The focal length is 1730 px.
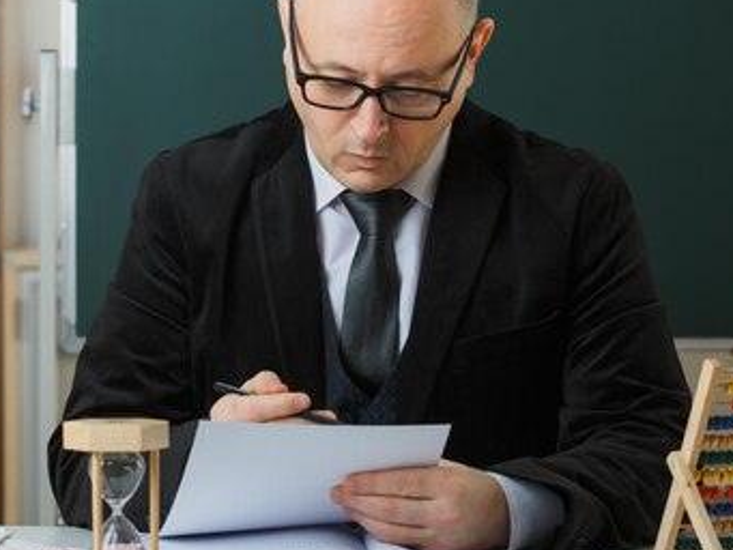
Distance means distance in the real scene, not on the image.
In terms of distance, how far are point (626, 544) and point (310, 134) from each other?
61 centimetres

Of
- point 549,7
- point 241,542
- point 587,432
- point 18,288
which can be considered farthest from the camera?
point 18,288

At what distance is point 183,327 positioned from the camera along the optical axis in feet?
7.26

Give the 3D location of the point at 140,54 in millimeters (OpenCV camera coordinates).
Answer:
(-443, -432, 3365)

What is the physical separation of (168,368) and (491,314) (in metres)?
0.41

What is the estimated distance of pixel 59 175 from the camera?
3.38m

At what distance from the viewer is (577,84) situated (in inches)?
135

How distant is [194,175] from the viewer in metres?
2.26

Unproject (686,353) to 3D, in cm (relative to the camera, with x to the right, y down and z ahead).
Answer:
(64, 16, 347)

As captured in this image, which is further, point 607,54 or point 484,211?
point 607,54

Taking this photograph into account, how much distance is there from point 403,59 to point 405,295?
1.11 ft

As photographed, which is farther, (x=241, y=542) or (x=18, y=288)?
(x=18, y=288)

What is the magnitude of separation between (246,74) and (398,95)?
4.66ft

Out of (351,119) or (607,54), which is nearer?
(351,119)

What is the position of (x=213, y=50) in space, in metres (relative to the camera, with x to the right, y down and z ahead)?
(-0.30, -0.44, 3.37)

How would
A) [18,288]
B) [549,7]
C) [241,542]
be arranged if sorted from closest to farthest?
1. [241,542]
2. [549,7]
3. [18,288]

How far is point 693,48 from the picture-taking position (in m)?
3.45

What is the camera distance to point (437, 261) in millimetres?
2156

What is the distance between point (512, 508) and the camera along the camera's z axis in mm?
1749

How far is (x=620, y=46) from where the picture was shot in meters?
3.43

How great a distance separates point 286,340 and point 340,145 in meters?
0.29

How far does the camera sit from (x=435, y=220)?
2180 millimetres

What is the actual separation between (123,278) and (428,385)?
0.42 m
